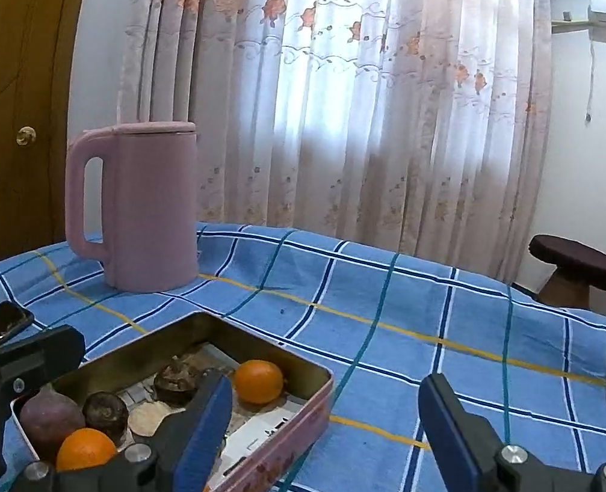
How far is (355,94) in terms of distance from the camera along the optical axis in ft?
4.24

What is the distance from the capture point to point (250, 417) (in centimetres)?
26.2

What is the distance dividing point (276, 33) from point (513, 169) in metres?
1.59

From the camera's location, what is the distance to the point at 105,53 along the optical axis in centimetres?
82.0

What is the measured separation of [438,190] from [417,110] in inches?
16.72

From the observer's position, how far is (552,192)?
2.08m

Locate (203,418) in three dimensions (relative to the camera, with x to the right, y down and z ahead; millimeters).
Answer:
(-28, 46, 90)

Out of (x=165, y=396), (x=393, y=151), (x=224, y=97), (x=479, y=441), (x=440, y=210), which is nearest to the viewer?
(x=479, y=441)

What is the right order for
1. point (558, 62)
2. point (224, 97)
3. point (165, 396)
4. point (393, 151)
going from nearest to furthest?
point (165, 396), point (224, 97), point (393, 151), point (558, 62)

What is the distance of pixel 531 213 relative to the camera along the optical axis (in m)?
2.18

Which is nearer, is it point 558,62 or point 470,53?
point 470,53

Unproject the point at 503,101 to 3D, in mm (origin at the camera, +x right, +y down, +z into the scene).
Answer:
(1108, -843, 1749)

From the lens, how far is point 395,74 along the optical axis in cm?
134.2

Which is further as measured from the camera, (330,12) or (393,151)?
(393,151)

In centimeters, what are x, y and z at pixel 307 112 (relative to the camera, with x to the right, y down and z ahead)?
(1.3, -47.9, 126.6)

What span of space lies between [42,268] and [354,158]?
1154 mm

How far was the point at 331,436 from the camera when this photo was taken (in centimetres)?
25.0

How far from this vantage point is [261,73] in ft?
3.49

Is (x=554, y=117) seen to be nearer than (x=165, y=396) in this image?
No

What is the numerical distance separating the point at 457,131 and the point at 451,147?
91 mm

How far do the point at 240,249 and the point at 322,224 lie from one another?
87.0cm

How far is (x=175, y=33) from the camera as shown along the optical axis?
0.86 metres

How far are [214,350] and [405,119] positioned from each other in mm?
1297
